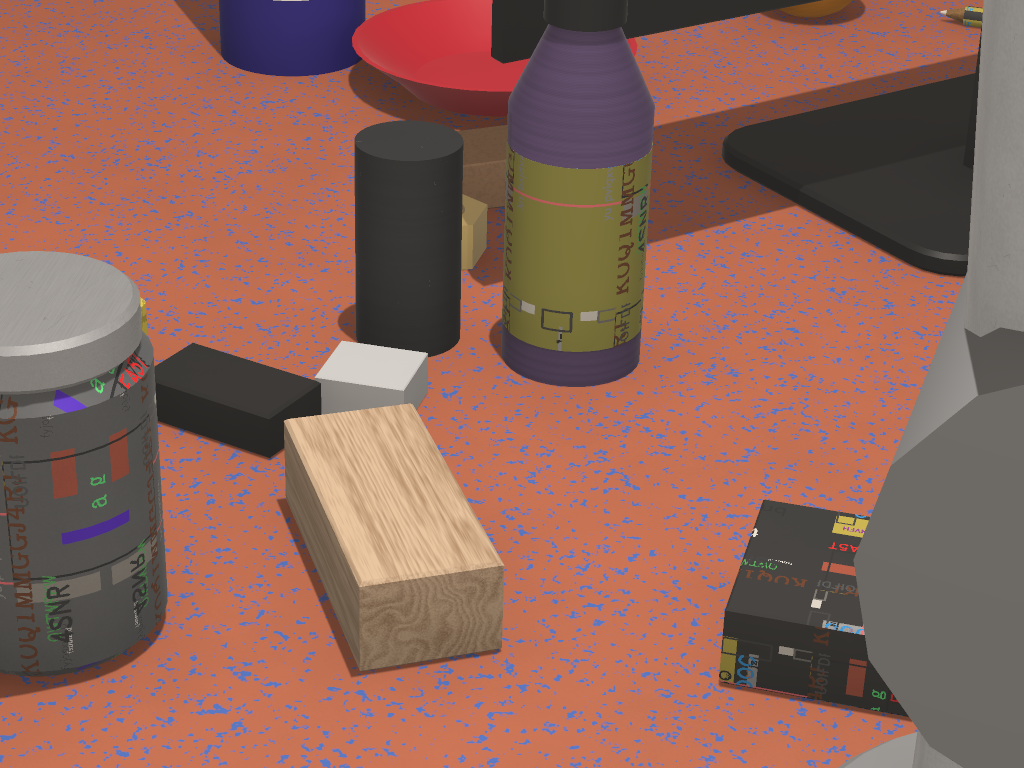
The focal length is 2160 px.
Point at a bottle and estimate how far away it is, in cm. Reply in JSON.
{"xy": [577, 201], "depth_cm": 78.0}
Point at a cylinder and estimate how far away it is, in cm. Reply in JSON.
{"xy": [408, 235], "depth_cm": 80.8}
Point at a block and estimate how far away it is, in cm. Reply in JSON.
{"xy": [371, 378], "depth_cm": 78.2}
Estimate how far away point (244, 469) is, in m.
0.756
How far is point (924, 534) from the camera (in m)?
0.429
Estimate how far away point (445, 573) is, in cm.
64.4
